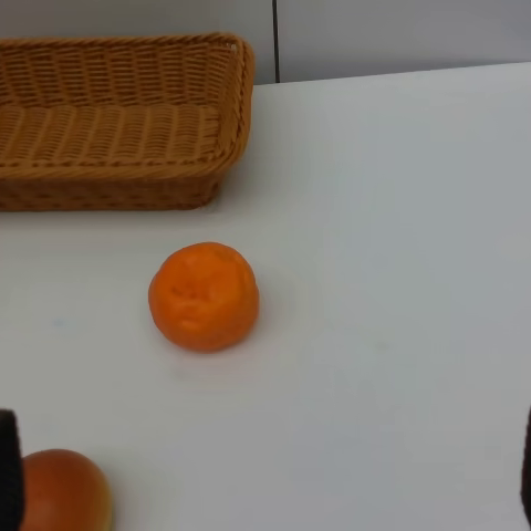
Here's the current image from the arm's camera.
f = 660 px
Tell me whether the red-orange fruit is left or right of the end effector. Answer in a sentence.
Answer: With respect to the fingers, the red-orange fruit is located on the left.
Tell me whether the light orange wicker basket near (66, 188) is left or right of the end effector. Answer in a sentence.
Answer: With respect to the fingers, the light orange wicker basket is located on the left.
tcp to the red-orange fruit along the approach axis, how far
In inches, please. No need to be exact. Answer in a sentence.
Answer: The forward distance from the fingertips along the tool axis to the red-orange fruit is 7 inches.
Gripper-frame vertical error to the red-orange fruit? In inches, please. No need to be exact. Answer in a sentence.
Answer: The tool-frame vertical offset from the gripper line to the red-orange fruit comes out to 6 inches down.
